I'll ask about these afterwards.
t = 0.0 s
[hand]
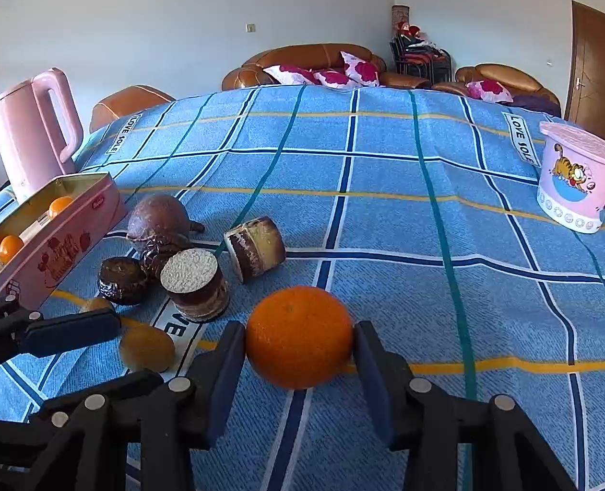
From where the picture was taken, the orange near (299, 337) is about 4.2 inches away.
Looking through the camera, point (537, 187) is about 9.9 inches away.
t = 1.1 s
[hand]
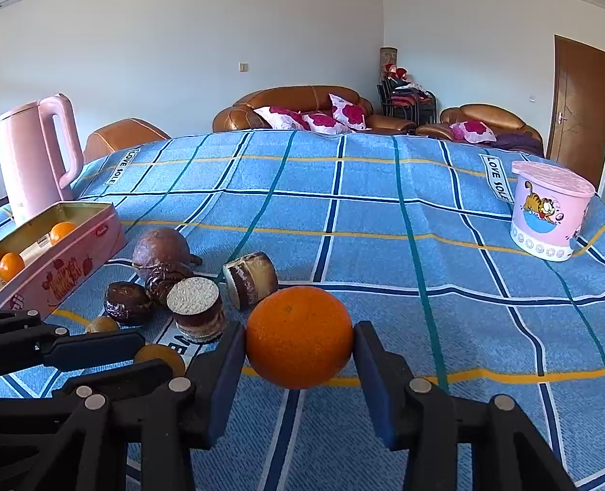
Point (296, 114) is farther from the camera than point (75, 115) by 30.1 inches.
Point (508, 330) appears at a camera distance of 6.2 inches.
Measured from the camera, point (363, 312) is 7.3 inches away.
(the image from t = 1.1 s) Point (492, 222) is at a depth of 11.6 inches.
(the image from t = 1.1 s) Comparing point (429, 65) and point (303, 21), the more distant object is point (429, 65).
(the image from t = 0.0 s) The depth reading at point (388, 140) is 12.3 inches.
